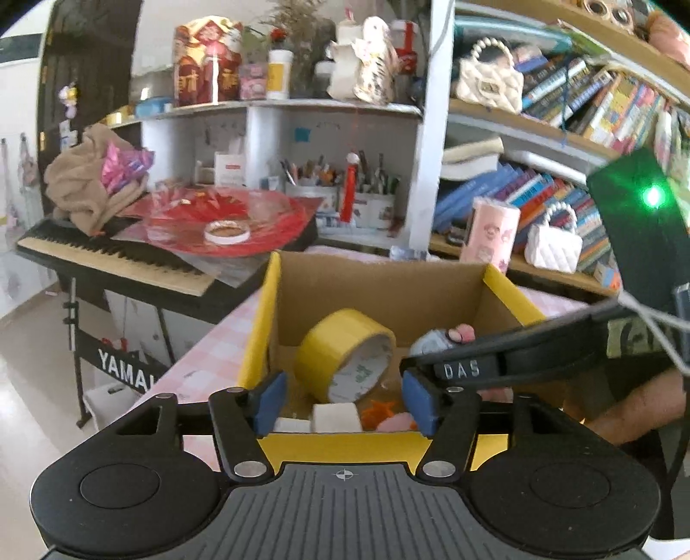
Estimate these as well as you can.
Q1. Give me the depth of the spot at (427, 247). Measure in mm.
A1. about 625 millimeters

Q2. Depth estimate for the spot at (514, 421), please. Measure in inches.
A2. about 3.0 inches

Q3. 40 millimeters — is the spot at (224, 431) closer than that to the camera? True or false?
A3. false

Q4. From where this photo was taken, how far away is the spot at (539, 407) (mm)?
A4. about 80 millimeters

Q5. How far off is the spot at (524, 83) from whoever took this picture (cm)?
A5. about 46.2 centimeters

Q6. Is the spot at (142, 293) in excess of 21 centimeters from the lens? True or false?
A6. true

